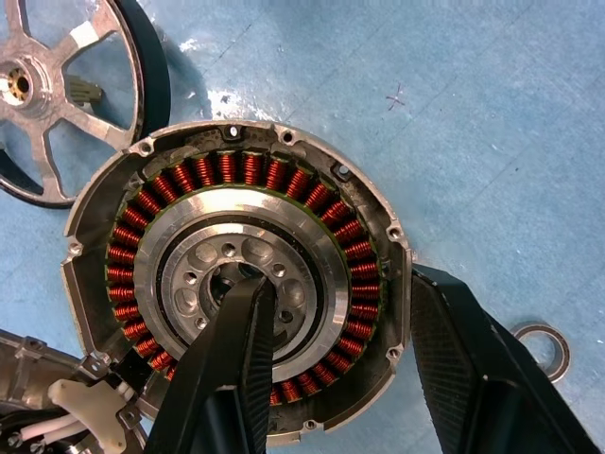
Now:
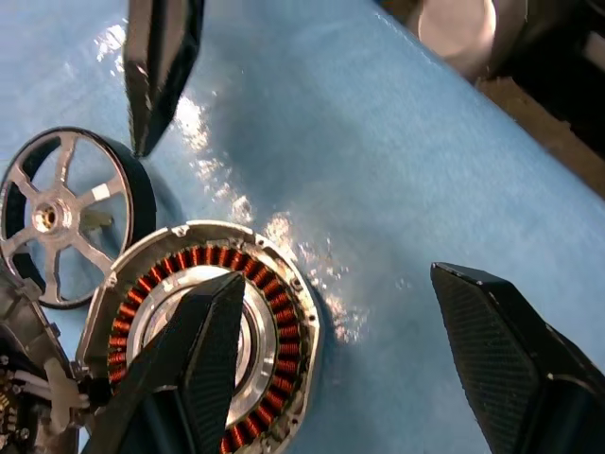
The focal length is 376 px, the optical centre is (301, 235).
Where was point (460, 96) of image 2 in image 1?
out of view
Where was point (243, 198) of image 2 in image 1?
[273, 34]
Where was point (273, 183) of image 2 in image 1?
[309, 9]
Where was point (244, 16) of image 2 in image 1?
out of view
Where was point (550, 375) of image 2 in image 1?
on the gripper
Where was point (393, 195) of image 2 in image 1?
out of view
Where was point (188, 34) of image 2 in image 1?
out of view
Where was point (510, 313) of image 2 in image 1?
on the gripper
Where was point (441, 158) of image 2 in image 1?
out of view
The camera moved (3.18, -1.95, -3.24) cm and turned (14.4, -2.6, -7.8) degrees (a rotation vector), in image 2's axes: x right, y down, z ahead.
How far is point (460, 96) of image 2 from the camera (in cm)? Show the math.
Match in image 1: out of view, so can't triangulate
Estimated depth ≈ 17.8 cm
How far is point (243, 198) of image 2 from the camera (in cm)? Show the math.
Match in image 1: (273, 34)
Lens distortion: small
With the camera's turn undone = (273, 34) rotated by (-14.4, 2.6, 7.8) degrees = (311, 142)
Disparity in x = 311 − 243 = 68 px
Pixels from centre = 311 − 301 = 10 px
Depth = (focal length × move right − pixels from centre × move ahead) / disparity = (376 × 3.18 − 10 × (-3.24)) / 68 = (1195.68 − (-32.4)) / 68 = 1228.08 / 68 = 18.1 cm
